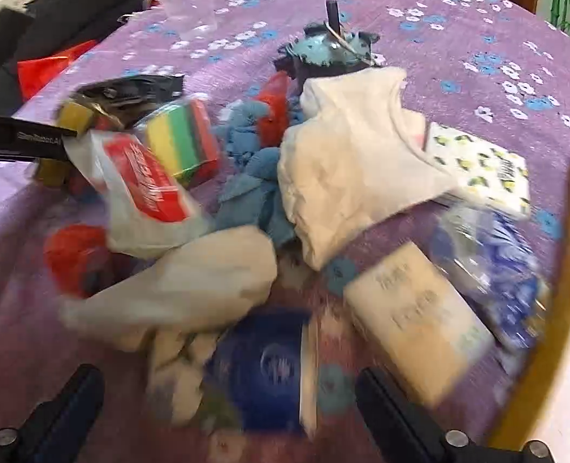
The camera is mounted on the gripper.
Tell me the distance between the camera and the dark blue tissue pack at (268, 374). Roughly 12.9 cm.
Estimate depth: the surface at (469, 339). Roughly 12.6 cm.
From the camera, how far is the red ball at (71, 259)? Roughly 16.4 cm.
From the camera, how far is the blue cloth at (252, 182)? Roughly 17.0 cm.
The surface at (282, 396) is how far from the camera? Roughly 12.5 cm.
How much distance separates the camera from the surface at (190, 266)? Roughly 14.6 cm.
